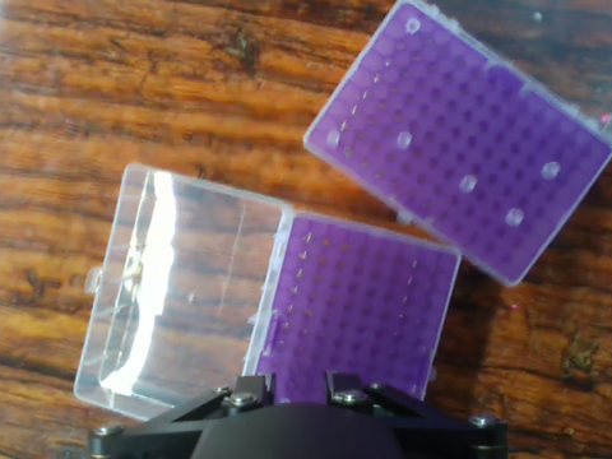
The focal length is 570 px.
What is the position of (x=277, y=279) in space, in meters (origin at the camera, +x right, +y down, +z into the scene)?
(-0.014, 0.024, 0.271)

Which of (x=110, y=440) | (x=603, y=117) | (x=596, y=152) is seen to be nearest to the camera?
(x=110, y=440)

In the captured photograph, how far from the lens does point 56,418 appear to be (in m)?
0.321

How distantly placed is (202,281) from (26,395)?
11.6 cm

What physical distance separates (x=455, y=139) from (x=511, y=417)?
161 millimetres

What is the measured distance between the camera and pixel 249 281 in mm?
314

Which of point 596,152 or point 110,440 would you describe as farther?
point 596,152

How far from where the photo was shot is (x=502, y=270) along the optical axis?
10.60 inches

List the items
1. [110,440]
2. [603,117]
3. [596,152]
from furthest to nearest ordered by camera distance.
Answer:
[603,117], [596,152], [110,440]

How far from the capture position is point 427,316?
0.889ft

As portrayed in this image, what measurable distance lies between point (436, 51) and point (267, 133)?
9.8 cm

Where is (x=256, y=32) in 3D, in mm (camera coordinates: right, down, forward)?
(-26, -105, 307)

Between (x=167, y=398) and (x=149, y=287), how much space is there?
0.204 ft

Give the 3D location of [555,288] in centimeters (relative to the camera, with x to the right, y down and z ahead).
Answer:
(13.6, 3.2, 31.5)

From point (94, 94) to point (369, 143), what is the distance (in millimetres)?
152

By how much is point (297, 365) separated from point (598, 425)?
17.7 centimetres

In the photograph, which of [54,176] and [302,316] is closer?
[302,316]

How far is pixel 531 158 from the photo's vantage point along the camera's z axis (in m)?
0.266

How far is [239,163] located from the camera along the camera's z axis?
0.311 m

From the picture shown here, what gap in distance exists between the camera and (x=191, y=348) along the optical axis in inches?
12.48

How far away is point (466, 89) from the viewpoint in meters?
0.264

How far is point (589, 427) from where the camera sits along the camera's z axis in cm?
32.0

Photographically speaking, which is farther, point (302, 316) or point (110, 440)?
point (302, 316)
